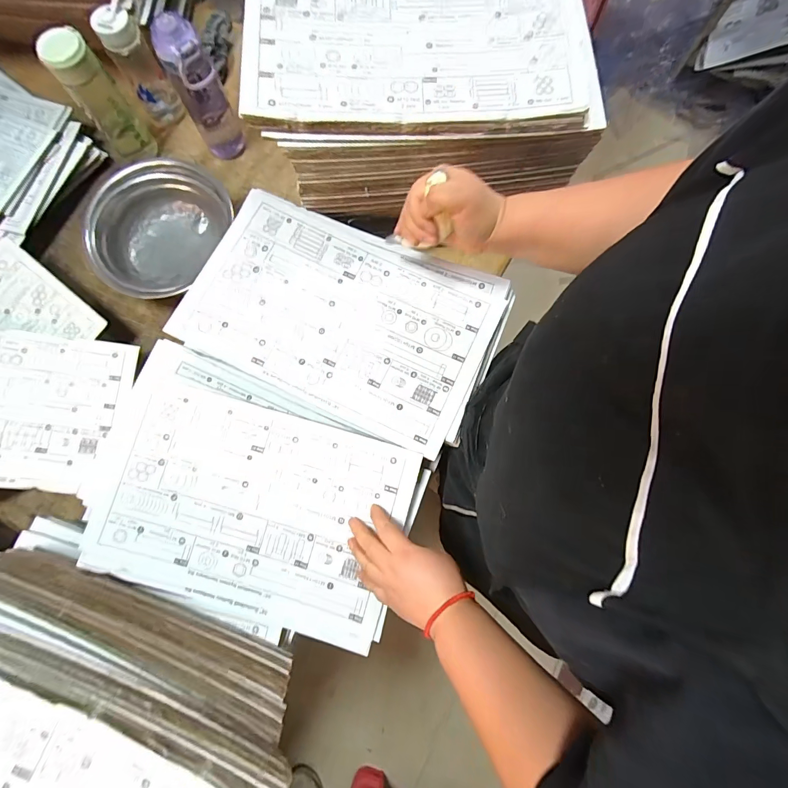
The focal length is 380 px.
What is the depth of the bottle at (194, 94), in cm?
65.9
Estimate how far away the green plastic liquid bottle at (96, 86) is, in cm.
65.8
